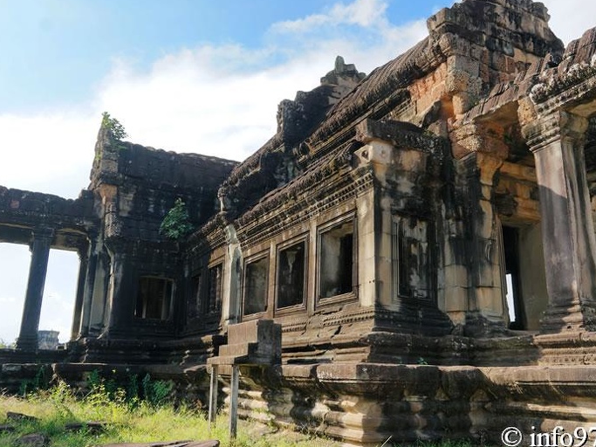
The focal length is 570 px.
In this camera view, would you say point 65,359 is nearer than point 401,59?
No

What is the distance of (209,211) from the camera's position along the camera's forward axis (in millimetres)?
16299

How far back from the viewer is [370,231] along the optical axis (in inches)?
317

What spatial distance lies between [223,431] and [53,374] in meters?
6.59

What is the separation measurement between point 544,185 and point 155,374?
28.9ft

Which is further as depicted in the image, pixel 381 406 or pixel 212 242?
pixel 212 242

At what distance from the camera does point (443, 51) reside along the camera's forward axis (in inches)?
347

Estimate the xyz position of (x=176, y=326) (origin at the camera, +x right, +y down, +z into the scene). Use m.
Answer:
(-3.22, 2.73, 15.23)

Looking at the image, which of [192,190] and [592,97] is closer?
[592,97]

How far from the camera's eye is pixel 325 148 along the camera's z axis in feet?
39.0

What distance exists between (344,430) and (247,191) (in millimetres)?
8036

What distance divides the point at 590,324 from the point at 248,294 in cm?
729

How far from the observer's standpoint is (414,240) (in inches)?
329

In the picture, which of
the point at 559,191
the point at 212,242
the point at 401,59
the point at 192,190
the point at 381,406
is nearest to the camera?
the point at 381,406

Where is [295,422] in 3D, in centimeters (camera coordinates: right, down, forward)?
(-3, 237, 680)

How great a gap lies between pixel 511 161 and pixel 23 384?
34.7 ft

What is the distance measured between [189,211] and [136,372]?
5.17 metres

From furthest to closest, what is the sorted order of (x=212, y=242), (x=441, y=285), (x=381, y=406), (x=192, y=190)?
(x=192, y=190), (x=212, y=242), (x=441, y=285), (x=381, y=406)

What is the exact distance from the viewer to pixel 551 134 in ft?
22.9

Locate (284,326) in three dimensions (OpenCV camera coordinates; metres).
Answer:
(-0.24, 1.77, 9.84)

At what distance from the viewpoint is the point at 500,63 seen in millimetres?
9259

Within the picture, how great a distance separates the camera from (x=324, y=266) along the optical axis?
30.9ft

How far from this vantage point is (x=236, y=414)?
6.29 m
